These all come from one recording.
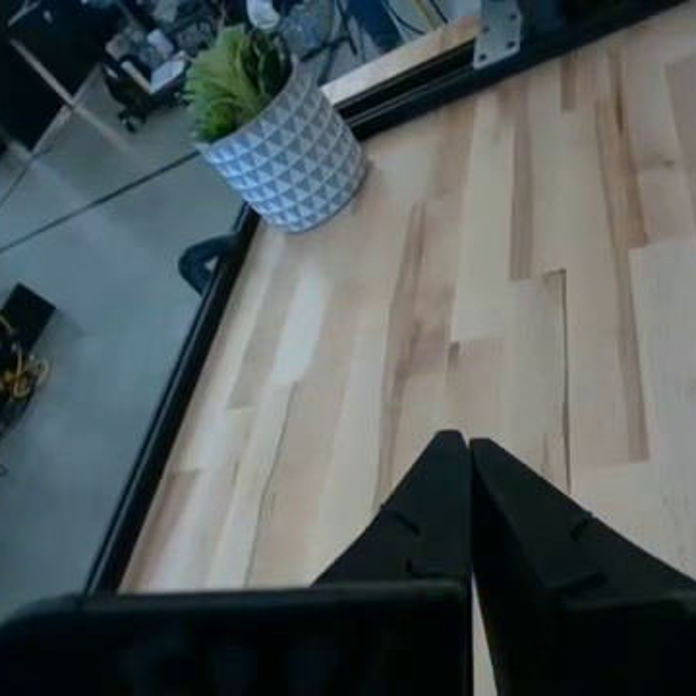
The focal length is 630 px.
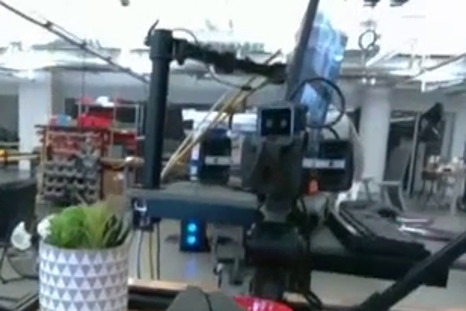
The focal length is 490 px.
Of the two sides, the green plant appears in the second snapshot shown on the left.
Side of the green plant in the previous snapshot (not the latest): left.
